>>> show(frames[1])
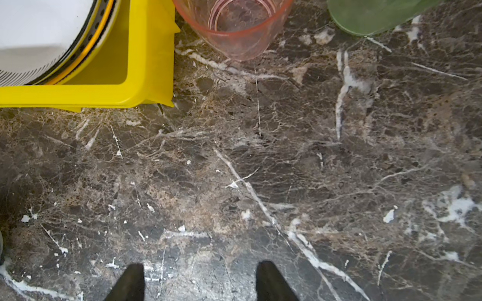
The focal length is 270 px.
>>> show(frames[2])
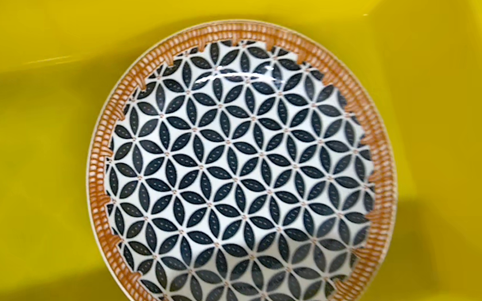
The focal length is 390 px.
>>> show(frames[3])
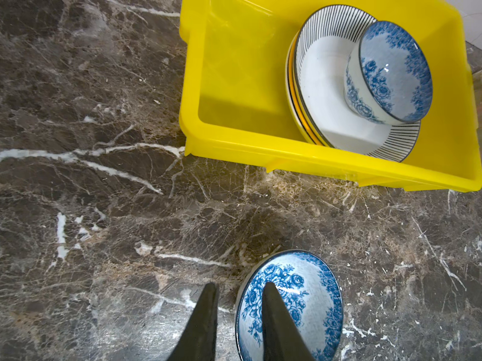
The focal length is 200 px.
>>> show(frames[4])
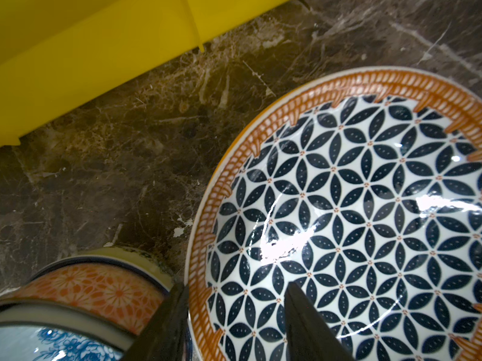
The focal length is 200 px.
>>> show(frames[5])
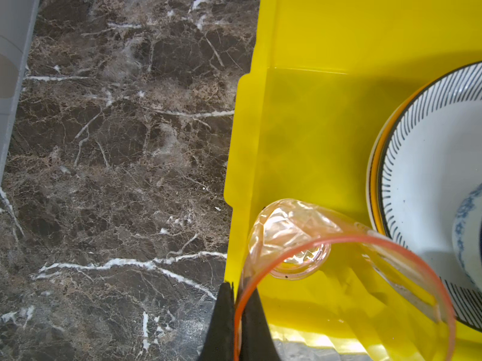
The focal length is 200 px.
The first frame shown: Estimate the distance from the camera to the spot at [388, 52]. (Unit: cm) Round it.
23

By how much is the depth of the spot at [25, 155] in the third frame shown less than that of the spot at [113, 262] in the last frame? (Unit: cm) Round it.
6

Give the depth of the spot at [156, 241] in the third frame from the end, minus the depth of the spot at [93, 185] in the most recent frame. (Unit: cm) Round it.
-4

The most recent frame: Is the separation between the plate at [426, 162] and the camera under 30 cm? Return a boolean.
true

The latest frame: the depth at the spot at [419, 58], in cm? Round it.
19

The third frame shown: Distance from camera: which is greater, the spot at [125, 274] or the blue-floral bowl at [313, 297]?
blue-floral bowl at [313, 297]

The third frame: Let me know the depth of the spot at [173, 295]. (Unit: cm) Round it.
21

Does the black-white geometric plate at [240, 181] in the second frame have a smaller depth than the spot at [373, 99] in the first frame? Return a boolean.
false

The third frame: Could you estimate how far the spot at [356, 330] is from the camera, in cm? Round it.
28

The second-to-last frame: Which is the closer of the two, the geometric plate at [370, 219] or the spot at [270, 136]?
spot at [270, 136]

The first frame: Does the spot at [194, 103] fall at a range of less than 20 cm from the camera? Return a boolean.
false

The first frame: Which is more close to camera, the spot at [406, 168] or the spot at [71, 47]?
spot at [71, 47]

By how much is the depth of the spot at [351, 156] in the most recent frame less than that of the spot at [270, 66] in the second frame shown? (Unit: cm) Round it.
6

